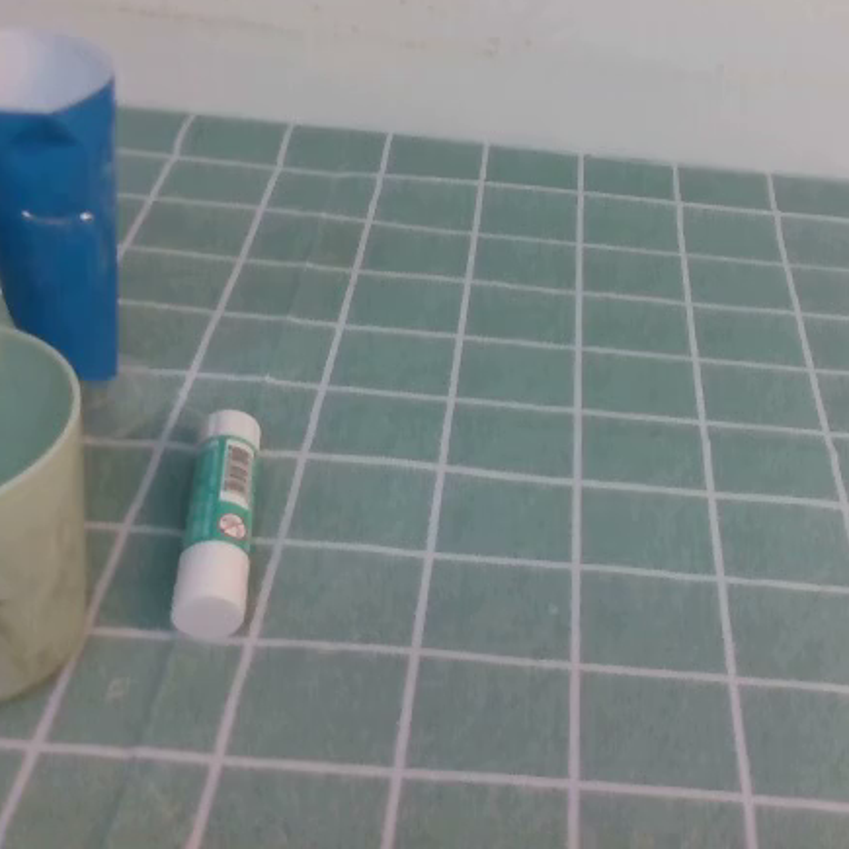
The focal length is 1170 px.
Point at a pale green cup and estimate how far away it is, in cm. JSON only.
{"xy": [14, 545], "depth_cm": 27.2}
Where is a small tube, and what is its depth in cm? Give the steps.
Pixel: (213, 565)
Endpoints: (187, 521), (251, 528)
Size in the image = sqrt((251 - 187)**2 + (528 - 521)**2) = 64 px
Actual size ~ 1.8 cm
Depth = focal length * actual size / size in the image = 1170 * 1.8 / 64 = 32.9 cm
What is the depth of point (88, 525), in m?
0.36
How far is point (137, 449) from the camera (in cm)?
39.3
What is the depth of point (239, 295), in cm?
46.7
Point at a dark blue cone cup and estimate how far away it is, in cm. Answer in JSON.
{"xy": [28, 92], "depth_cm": 35.0}
